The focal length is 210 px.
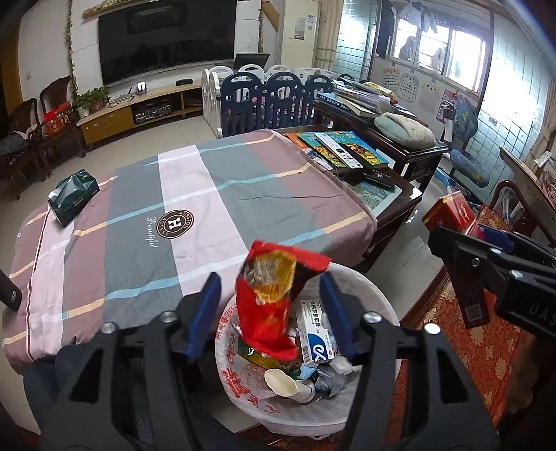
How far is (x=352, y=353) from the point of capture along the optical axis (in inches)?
2.55

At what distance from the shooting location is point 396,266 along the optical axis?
90.2 cm

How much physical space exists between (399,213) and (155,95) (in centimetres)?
236.8

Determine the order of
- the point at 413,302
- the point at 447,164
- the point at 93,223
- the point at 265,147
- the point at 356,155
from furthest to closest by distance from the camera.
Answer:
1. the point at 447,164
2. the point at 413,302
3. the point at 265,147
4. the point at 356,155
5. the point at 93,223

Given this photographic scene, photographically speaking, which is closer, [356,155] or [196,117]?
[356,155]

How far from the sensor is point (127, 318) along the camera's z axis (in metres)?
0.259

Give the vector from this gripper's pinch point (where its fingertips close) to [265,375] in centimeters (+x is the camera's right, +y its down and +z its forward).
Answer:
(-0.5, 22.2, 16.2)

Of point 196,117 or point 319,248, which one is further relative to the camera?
point 196,117

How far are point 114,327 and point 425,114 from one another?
3.894 metres

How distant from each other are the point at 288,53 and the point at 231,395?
3015mm

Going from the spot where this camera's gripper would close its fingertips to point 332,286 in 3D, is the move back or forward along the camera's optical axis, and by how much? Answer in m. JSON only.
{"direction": "back", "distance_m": 0.027}

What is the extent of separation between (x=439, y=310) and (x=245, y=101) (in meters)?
1.749

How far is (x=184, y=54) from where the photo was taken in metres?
1.790

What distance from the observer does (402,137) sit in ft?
1.824

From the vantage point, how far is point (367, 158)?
60.7 centimetres

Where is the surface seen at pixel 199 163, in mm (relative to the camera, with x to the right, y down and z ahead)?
(-196, -169, 567)

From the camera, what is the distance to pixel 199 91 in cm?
198.3

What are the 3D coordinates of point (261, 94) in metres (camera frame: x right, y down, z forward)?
(-0.063, -1.039, 1.511)

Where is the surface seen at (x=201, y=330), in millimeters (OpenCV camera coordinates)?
(-31, 49, 85)

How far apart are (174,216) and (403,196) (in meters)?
0.611

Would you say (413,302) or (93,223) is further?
(413,302)

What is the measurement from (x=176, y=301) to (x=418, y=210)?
5.029 ft

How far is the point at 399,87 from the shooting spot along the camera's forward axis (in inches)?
100.78

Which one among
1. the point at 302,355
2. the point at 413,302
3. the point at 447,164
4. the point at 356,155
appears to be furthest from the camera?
the point at 447,164

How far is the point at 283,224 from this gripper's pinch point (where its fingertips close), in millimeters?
295

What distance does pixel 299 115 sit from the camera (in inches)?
70.54

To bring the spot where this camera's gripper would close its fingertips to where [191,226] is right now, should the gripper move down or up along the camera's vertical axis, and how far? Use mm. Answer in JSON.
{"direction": "up", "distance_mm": 27}
